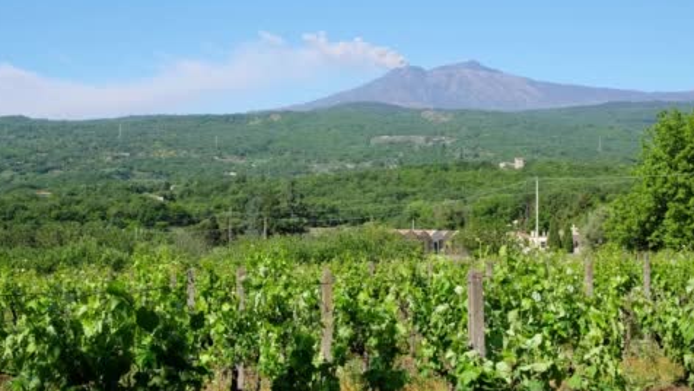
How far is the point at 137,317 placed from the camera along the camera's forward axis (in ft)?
16.7

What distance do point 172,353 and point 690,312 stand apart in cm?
477

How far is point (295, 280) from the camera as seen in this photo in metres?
11.8

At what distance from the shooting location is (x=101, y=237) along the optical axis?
2001 inches

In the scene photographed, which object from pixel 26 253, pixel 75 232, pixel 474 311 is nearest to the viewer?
pixel 474 311

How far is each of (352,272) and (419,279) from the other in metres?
1.49

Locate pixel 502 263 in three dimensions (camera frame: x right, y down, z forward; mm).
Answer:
(1902, 830, 10791)

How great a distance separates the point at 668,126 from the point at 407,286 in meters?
23.0

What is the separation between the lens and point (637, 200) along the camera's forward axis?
31.1 metres

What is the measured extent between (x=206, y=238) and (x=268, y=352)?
170 ft

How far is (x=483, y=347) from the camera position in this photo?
6.33m

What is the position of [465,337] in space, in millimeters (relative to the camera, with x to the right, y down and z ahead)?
(872, 1043, 6467)

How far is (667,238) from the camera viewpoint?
95.9 ft

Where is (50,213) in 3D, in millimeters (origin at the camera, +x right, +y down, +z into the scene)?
(-22009, 1353, 65023)

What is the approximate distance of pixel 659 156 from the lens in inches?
1216

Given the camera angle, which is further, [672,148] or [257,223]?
[257,223]

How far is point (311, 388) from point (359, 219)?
6665 cm

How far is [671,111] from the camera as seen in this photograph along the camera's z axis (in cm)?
3232

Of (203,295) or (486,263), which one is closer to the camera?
(203,295)

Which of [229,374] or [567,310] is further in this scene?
[229,374]

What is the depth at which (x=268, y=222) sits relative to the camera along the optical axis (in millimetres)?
64727

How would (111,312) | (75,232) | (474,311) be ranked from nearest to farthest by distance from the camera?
(111,312) < (474,311) < (75,232)

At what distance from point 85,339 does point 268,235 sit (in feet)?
186
